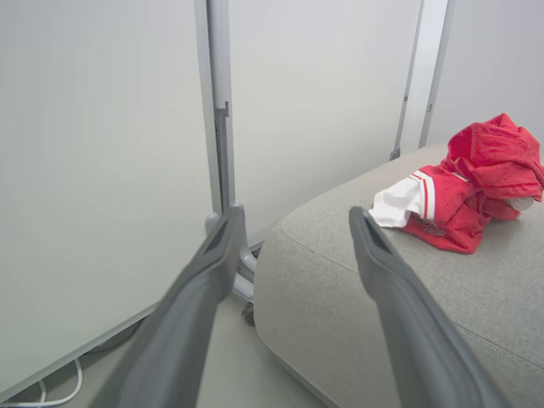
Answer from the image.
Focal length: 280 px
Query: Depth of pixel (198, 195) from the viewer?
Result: Approx. 66.3 cm
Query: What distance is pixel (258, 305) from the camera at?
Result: Approx. 49.9 cm
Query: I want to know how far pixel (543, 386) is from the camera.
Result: Approx. 21.5 cm
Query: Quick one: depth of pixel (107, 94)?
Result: Approx. 47.3 cm
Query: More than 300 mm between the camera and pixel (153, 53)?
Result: Yes
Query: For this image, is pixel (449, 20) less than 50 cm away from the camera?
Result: No
